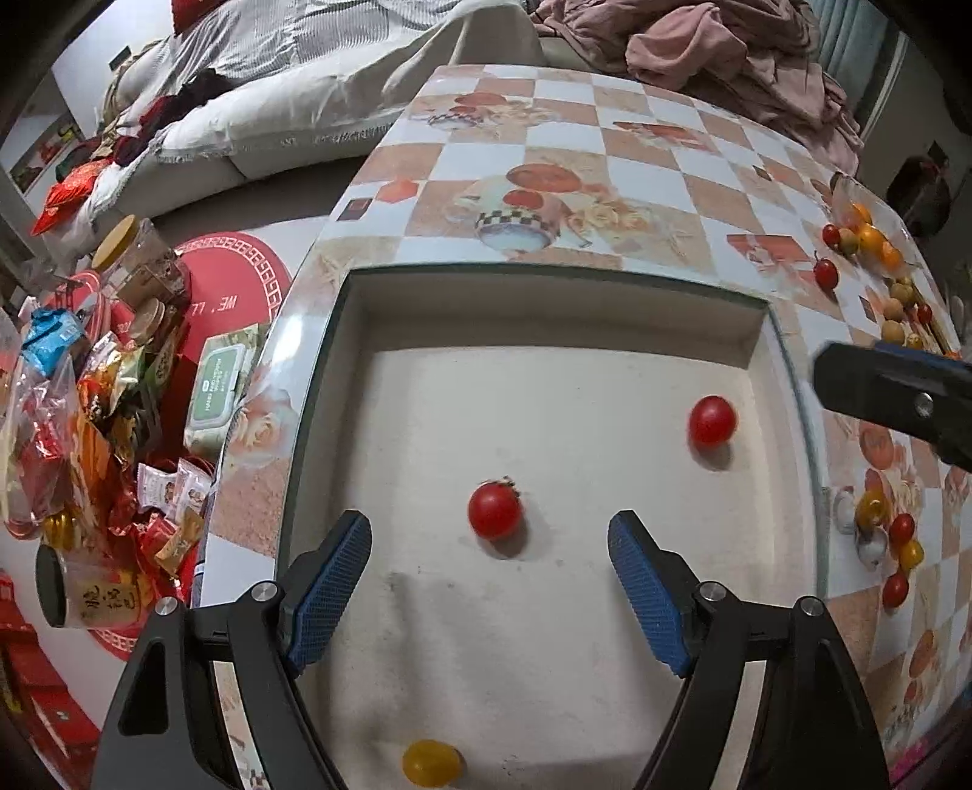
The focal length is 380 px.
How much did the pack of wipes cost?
Can't tell from the photo.
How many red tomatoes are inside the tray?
Two.
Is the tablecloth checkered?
Yes, it has a checkered pattern.
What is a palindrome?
It is a word or phrase that reads the same forwards and backwards.
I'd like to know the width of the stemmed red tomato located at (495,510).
20 mm
